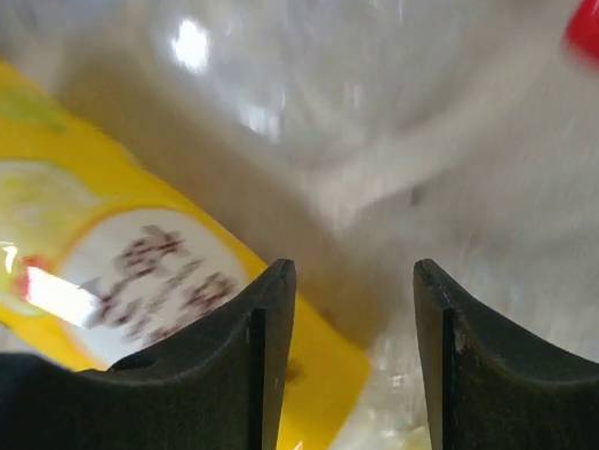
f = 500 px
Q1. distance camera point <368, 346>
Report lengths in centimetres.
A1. 18.1 centimetres

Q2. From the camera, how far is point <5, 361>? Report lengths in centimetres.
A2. 3.7 centimetres

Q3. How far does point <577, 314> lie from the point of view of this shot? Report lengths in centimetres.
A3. 14.5 centimetres

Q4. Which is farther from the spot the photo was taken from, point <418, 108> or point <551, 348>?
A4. Point <418, 108>

